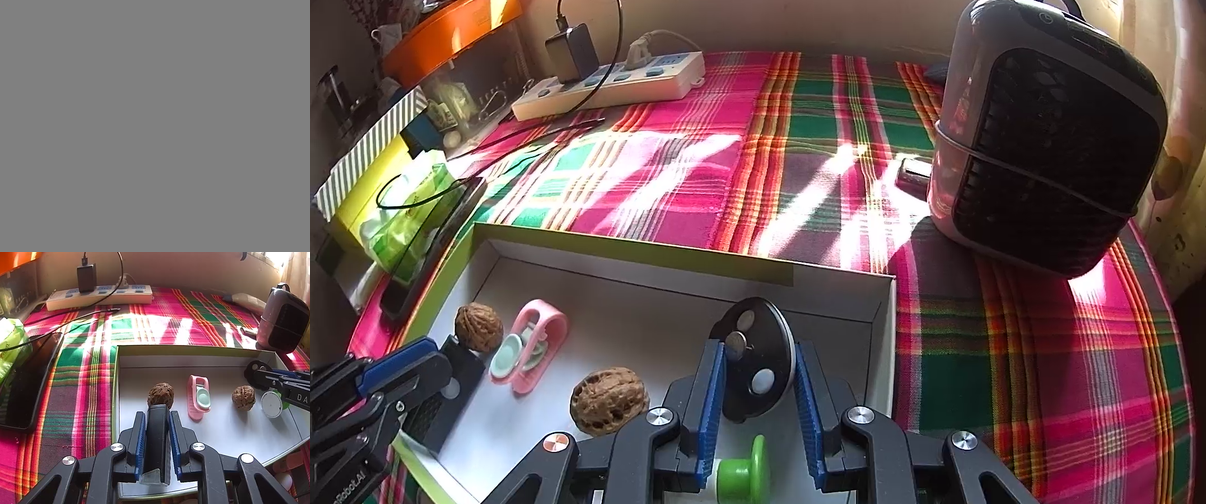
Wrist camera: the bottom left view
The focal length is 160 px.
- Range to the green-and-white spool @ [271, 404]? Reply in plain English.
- In this image, the depth of the green-and-white spool @ [271, 404] is roughly 15.2 cm.
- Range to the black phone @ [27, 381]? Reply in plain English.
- In this image, the depth of the black phone @ [27, 381] is roughly 15.2 cm.
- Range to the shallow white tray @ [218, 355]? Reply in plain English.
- In this image, the depth of the shallow white tray @ [218, 355] is roughly 19.5 cm.
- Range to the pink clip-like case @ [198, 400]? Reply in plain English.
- In this image, the depth of the pink clip-like case @ [198, 400] is roughly 14.5 cm.
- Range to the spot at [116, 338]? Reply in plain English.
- In this image, the depth of the spot at [116, 338] is roughly 23.0 cm.
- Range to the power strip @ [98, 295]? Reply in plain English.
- In this image, the depth of the power strip @ [98, 295] is roughly 29.6 cm.
